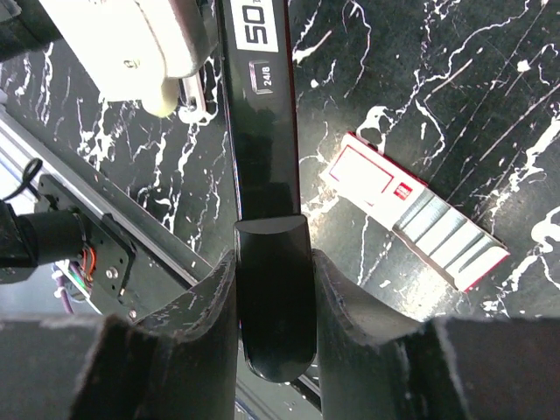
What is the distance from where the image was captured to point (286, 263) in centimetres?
12.0

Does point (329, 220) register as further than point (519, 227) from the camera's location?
Yes

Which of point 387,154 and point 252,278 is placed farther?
point 387,154

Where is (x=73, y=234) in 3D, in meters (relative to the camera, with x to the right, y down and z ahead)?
(-0.251, 0.024, 0.405)

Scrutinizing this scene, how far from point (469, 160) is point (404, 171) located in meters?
0.041

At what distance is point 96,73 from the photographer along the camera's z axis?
0.391ft

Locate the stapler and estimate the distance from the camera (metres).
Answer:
[262,175], 0.122 metres

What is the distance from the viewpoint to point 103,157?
0.406 metres

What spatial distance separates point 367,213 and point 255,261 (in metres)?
0.160

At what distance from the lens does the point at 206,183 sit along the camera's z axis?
333mm

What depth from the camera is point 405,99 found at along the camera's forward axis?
23.7cm

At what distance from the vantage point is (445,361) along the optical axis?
0.031 meters

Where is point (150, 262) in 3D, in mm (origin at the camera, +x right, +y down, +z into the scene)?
(-149, 55, 384)

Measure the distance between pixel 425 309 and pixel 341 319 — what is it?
199mm

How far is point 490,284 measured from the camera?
8.86 inches

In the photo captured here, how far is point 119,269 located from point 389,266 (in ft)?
1.020

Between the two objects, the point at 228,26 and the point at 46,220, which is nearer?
the point at 228,26

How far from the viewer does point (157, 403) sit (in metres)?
0.031
